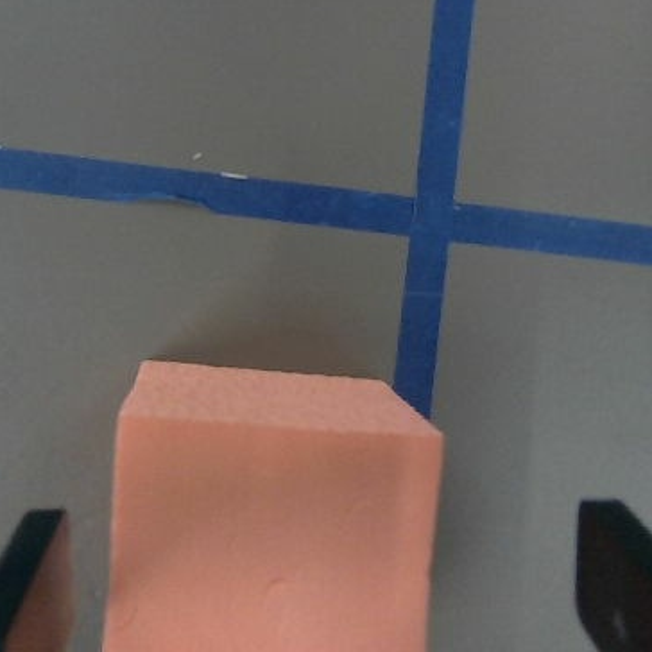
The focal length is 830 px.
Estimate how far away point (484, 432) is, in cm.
20.5
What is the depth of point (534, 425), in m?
0.21
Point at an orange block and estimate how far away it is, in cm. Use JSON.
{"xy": [274, 491], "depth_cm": 14.4}
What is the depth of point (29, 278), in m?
0.20
